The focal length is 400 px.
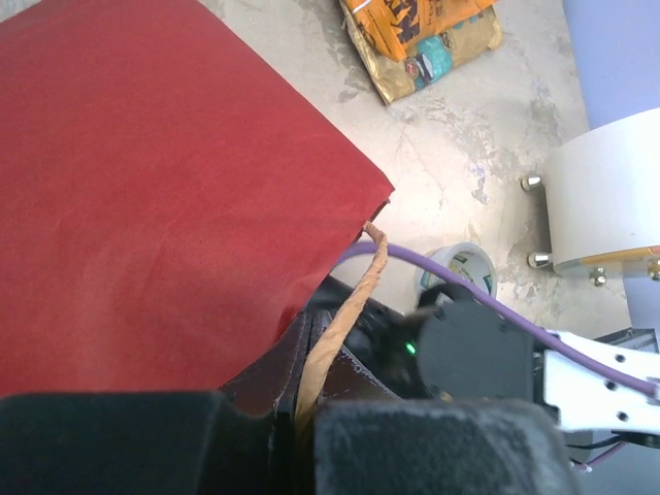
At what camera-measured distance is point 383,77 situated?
515mm

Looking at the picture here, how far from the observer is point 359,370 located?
0.090 meters

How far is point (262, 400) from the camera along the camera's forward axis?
7.1cm

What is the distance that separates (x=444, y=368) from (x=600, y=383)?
0.422 ft

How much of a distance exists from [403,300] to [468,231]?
0.511ft

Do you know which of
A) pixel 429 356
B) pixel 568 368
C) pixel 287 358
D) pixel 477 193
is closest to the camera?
pixel 287 358

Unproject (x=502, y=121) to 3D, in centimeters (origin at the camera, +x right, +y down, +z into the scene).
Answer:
(27.1, -21.0, 64.4)

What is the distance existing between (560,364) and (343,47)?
438mm

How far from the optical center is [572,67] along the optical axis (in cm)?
78.6

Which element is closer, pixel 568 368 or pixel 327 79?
pixel 568 368

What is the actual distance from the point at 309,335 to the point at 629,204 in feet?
1.676

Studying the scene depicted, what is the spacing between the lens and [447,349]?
19.5cm

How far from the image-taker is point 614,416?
0.241 m

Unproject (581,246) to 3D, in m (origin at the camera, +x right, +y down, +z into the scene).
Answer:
(0.322, -0.005, 0.520)

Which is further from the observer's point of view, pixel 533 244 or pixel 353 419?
pixel 533 244

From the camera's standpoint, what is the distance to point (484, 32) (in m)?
0.600

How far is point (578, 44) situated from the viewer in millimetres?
832
